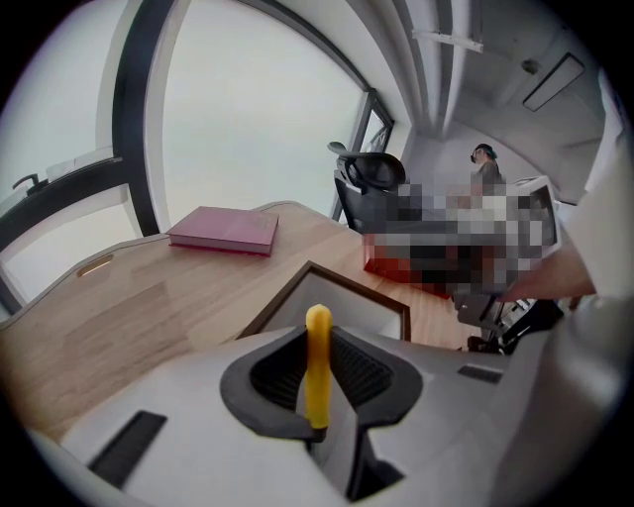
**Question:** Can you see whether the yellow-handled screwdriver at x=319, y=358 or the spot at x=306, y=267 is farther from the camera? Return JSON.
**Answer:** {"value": "spot at x=306, y=267"}

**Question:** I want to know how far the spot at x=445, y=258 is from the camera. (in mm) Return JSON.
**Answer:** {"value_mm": 116}

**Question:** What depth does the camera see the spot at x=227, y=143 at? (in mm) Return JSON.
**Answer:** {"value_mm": 582}

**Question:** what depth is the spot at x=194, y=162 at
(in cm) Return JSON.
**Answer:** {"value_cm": 52}

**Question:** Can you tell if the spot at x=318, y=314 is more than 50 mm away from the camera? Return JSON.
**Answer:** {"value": true}

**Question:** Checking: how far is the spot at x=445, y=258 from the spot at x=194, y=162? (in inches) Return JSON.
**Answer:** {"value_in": 35}

